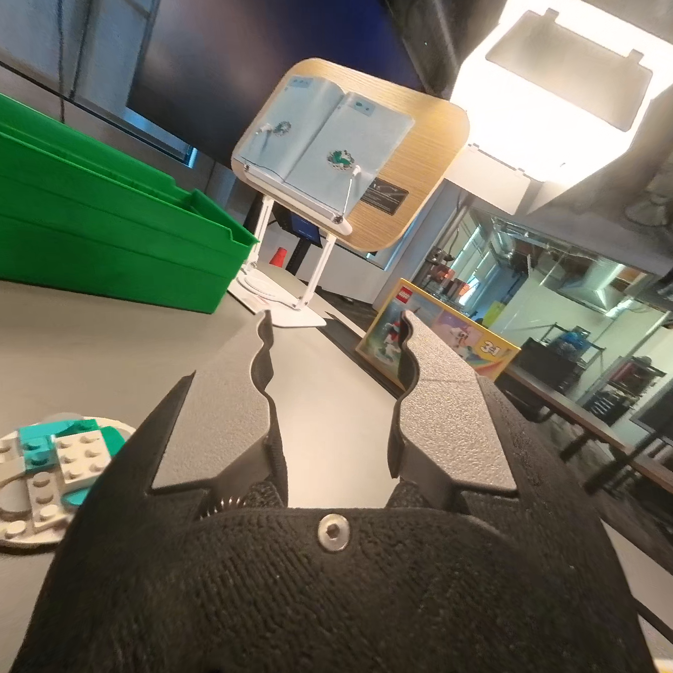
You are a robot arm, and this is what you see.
the round model seen at [47, 469] depth (from camera)	0.120 meters
distance camera to the tabletop seen at [109, 349]	0.206 meters
the spot at pixel [332, 362] minus the spot at pixel [42, 496] depth	0.281 meters
extra depth of the spot at pixel [49, 108] over the spot at pixel [595, 155]	1.394 meters
depth at the spot at pixel [154, 456]	0.067 meters
depth of the spot at pixel [244, 224]	1.555 meters
depth to the spot at pixel [656, 140]	2.655 meters
Euclidean distance the round model seen at [47, 469] to the tabletop seen at [109, 349]	0.107 meters
